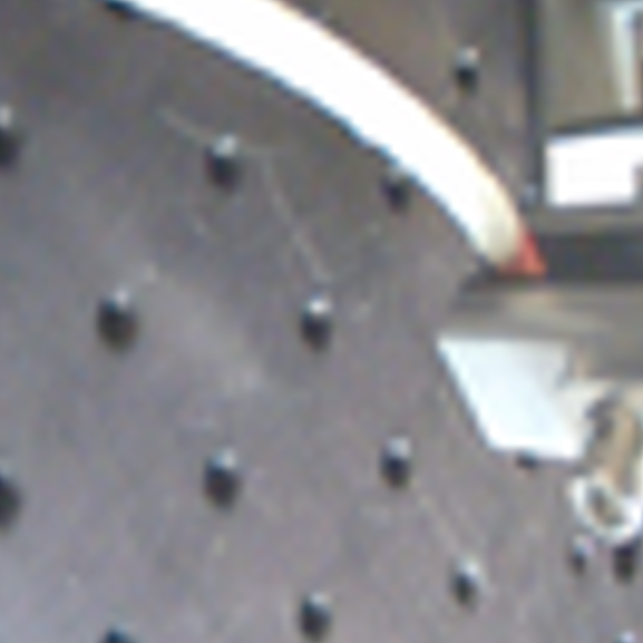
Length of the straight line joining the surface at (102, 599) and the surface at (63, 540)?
0.8 cm

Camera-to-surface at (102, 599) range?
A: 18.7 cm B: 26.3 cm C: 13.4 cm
C

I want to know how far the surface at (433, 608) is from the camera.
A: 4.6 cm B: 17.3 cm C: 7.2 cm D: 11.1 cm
B

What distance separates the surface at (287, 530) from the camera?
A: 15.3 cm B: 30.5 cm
A

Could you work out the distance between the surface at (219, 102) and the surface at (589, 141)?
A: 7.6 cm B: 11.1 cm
A

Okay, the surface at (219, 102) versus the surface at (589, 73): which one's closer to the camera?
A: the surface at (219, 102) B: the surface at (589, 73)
A

